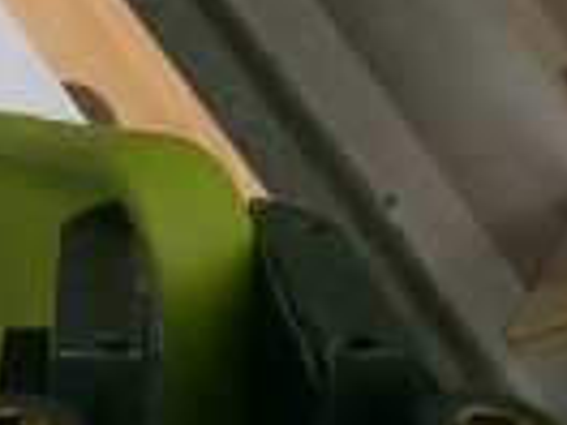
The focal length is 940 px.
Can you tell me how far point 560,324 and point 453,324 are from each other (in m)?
0.17

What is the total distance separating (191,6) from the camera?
5.028ft

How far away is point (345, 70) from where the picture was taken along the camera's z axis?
1737 millimetres

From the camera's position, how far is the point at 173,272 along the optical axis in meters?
0.09

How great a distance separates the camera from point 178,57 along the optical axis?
1470 millimetres

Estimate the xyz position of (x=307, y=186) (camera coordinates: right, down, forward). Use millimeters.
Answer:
(31, -42, 1548)

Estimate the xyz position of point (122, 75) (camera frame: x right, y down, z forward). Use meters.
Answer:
(-0.091, -0.077, 0.518)

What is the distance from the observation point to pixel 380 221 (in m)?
1.63

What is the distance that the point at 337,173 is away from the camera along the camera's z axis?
1607 millimetres

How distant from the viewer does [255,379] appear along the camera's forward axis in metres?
0.09

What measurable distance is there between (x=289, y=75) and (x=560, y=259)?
0.64 m

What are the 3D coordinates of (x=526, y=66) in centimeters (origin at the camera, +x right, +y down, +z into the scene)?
(51.1, -31.7, 215.8)

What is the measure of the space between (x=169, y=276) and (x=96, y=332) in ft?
0.04

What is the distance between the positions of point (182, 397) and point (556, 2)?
142.4cm

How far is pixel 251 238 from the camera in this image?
9.5 centimetres

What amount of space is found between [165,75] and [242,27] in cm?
108.0

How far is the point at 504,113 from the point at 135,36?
62.36 inches

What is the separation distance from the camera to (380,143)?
171.2 cm
